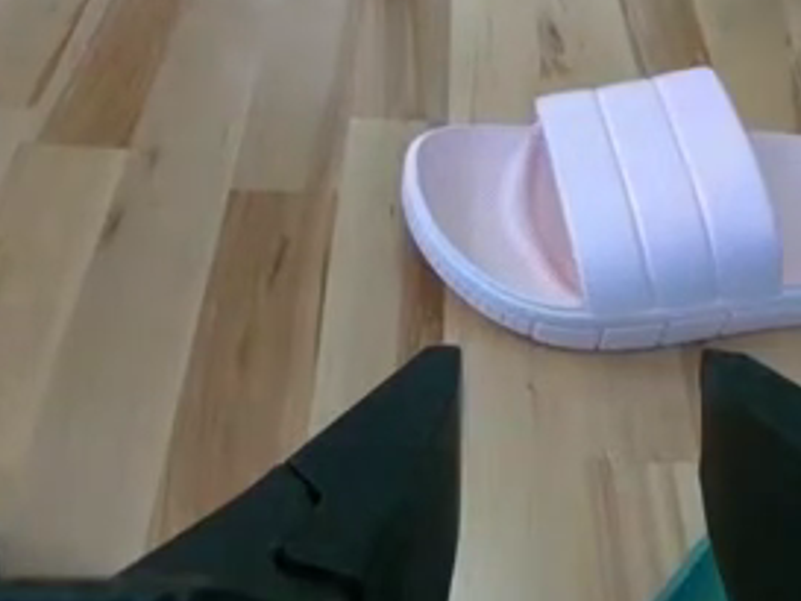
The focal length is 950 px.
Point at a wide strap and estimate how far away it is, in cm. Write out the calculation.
Pixel: (667, 212)
Endpoints: (565, 219), (758, 171)
Size in the image = sqrt((758 - 565)^2 + (219 - 171)^2) = 199 px
Actual size: about 7.0 cm
Depth = focal length * actual size / size in the image = 950 * 7.0 / 199 = 33.4 cm
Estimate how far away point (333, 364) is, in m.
0.331
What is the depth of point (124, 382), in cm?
31.7
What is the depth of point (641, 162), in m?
0.343
